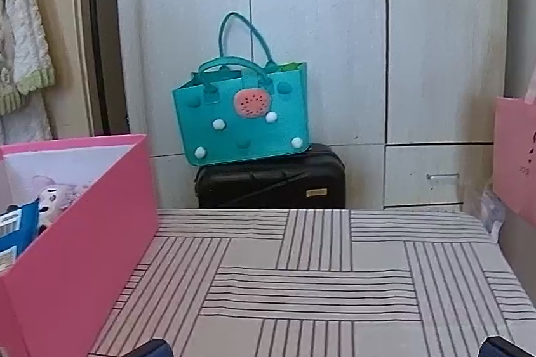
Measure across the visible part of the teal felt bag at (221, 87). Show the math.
Real span ≈ 30.3 cm
Edges: (172, 93), (306, 79)
Span in the image = sqrt((306 - 172)^2 + (93 - 79)^2) = 135 px
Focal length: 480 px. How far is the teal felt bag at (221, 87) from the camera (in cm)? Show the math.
Distance = focal length * real span / span in the image = 480 * 30.3 / 135 = 107.7 cm
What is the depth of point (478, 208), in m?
1.316
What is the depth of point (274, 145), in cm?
108.6
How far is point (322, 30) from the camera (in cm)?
113.8
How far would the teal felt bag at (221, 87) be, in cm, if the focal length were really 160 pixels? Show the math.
Distance = focal length * real span / span in the image = 160 * 30.3 / 135 = 35.9 cm
